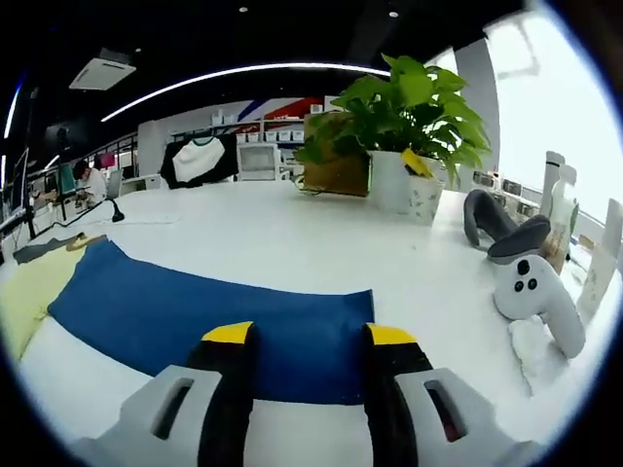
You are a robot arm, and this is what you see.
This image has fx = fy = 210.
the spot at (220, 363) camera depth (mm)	67
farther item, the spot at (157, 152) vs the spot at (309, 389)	spot at (157, 152)
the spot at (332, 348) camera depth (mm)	107
